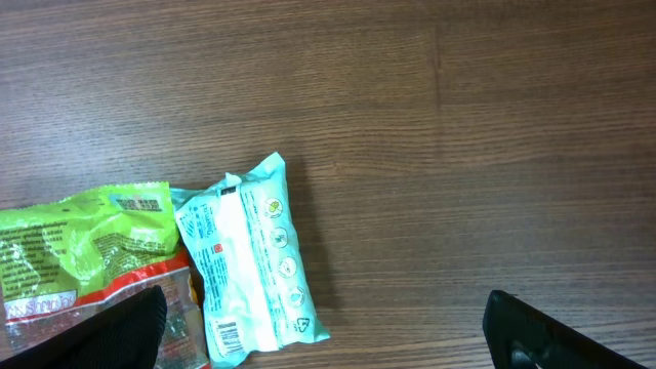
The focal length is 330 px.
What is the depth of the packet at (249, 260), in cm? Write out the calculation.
Actual span ~ 6.5 cm
Edges: (201, 273), (298, 248)
Span in the image = sqrt((298 - 201)**2 + (273 - 248)**2) = 100 px
Depth = focal length * actual span / span in the image = 330 * 6.5 / 100 = 21.4 cm
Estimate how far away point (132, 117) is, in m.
0.239
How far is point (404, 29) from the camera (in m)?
0.235
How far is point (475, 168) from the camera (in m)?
0.232
